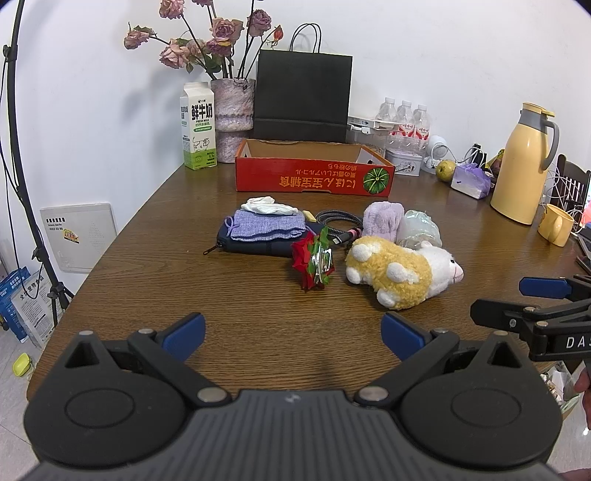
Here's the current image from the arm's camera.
For the point at (323, 209) and the point at (93, 317), whose distance to the camera is larger? point at (323, 209)
What's the depth to the point at (162, 53), in millimetres? 463
Depth estimate for the point at (431, 213), please. (Unit: millimetres) 521
If you measured from the camera, would the point at (437, 448) or the point at (206, 313) be closer? point at (437, 448)
What's the camera depth reading for the point at (386, 249), in millimetres? 278
